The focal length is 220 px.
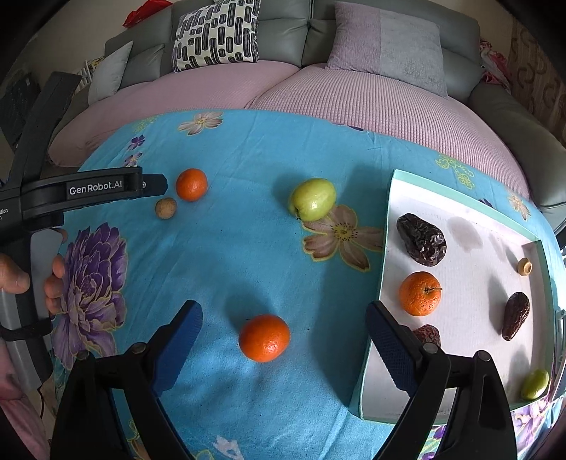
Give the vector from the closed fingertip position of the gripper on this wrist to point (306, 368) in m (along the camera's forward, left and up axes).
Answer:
(0.012, -0.017, -0.056)

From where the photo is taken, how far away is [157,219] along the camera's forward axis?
22.1 cm

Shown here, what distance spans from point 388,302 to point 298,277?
80 millimetres

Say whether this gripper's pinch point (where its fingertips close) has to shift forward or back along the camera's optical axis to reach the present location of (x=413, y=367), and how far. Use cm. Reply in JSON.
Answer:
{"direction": "back", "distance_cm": 6.8}

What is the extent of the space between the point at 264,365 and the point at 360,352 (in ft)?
0.243

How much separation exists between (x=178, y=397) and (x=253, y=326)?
0.095m

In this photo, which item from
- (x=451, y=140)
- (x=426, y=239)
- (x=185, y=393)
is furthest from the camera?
(x=451, y=140)

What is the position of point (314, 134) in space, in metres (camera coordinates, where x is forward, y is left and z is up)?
(0.284, -0.047, 0.157)

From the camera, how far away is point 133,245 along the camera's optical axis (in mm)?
202

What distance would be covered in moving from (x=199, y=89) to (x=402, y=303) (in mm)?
647

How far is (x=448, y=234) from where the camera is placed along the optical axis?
0.189m

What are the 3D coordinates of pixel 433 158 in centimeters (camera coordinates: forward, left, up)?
(25.8, -23.6, 13.2)

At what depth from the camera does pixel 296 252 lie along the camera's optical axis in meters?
0.193

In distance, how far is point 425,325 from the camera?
136mm

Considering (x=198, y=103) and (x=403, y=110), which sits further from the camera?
(x=198, y=103)

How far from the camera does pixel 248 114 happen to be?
0.322m

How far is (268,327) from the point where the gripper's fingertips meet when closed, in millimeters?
21

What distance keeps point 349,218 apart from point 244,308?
0.436ft

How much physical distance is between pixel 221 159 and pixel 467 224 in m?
0.329

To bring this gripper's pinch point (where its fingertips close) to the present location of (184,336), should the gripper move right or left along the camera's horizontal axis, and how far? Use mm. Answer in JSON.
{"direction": "left", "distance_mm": 47}

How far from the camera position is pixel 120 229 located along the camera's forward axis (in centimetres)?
21.5

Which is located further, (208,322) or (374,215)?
(374,215)

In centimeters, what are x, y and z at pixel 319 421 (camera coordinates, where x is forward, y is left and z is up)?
(11.8, -2.7, -13.1)

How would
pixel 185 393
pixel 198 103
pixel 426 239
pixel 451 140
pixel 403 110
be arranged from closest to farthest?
1. pixel 185 393
2. pixel 426 239
3. pixel 451 140
4. pixel 403 110
5. pixel 198 103

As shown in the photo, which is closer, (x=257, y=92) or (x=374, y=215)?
(x=374, y=215)

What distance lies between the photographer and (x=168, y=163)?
27.2cm

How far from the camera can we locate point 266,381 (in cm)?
13.7
